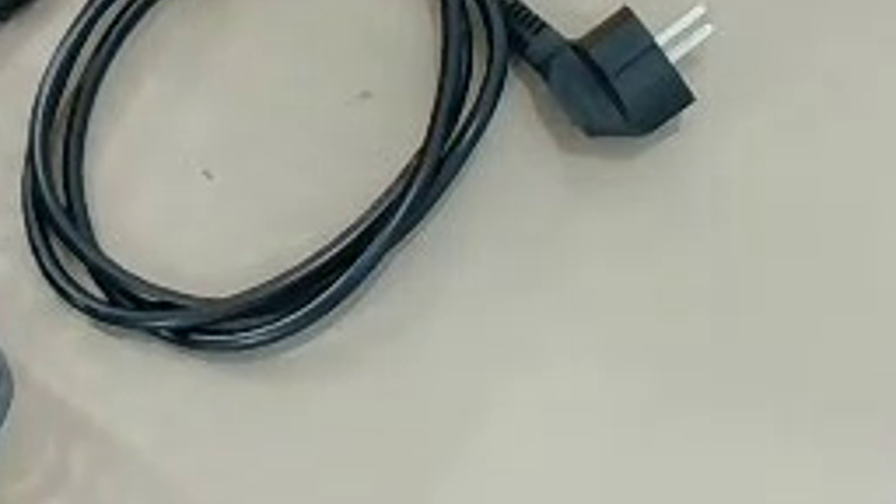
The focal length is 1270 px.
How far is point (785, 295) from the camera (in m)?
0.373
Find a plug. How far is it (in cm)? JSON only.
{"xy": [617, 85], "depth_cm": 36.9}
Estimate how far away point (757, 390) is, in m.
0.365
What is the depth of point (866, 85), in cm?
39.2
